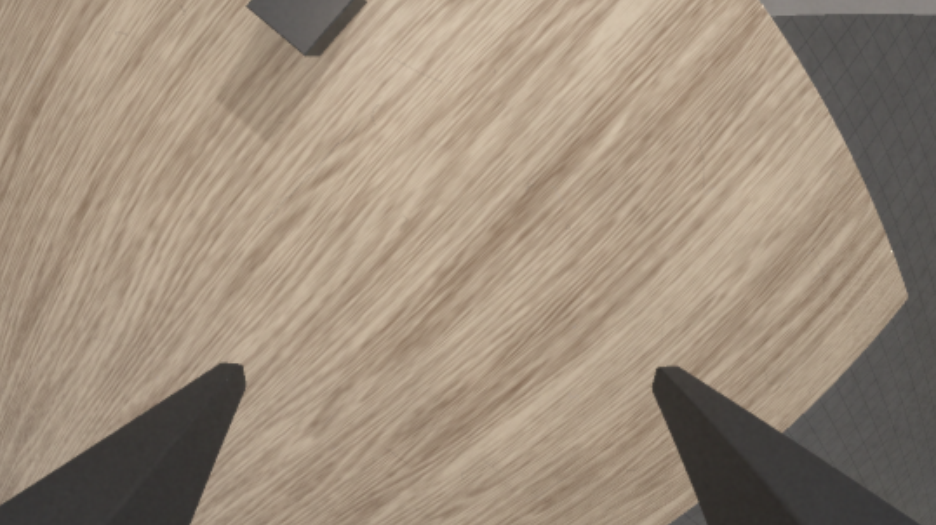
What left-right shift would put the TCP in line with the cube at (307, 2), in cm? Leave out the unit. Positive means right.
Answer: -5.4
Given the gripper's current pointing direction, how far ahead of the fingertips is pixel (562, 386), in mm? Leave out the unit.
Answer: 124
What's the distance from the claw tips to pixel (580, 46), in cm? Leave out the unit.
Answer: 16.2
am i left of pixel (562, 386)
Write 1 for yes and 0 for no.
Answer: 1
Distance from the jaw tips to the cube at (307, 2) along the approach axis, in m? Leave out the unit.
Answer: 0.087
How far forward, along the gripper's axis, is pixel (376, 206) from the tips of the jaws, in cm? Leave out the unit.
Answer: 12.0
